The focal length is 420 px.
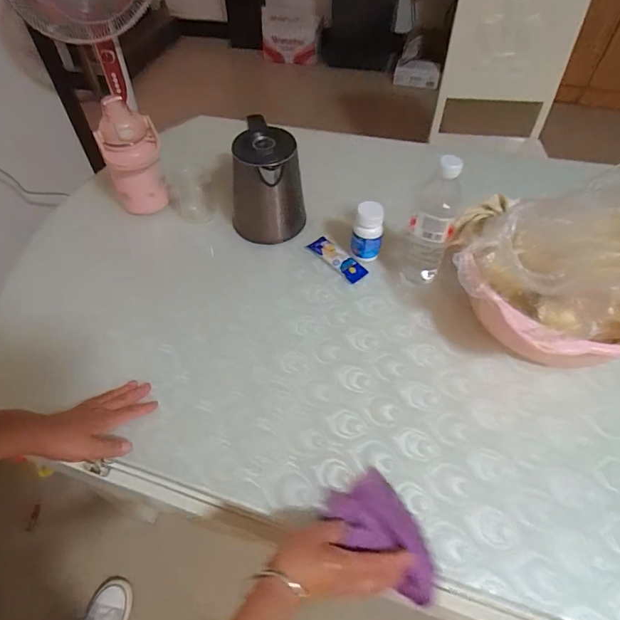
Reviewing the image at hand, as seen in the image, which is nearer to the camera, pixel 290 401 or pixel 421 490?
pixel 421 490

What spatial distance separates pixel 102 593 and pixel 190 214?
0.96m

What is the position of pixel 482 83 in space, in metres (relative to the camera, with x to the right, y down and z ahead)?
(0.592, -0.788, 1.464)

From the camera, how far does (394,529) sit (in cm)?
51.0

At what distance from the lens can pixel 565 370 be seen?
0.65m

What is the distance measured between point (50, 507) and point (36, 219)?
909 mm

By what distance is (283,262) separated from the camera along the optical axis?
30.64 inches

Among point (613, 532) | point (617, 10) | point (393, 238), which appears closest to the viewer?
point (613, 532)

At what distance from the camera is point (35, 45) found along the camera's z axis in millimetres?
1233

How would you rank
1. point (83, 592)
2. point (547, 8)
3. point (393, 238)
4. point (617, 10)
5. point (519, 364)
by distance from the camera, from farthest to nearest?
point (617, 10)
point (547, 8)
point (83, 592)
point (393, 238)
point (519, 364)

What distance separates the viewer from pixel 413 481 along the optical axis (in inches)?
22.26

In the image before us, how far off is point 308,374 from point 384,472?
0.539 feet

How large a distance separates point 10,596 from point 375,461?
3.805 ft

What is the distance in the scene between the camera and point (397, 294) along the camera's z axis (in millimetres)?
742

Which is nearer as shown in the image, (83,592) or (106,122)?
(106,122)

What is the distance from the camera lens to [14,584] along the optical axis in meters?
1.13

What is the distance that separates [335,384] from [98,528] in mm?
1015

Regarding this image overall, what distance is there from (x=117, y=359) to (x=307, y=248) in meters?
0.38

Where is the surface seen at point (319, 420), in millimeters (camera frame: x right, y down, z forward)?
(9, 150, 609)

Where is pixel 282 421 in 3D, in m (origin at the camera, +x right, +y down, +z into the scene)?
(-0.043, 0.152, 0.607)

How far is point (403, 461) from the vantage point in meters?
0.58

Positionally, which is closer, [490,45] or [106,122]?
[106,122]

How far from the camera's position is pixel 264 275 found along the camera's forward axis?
0.76 m
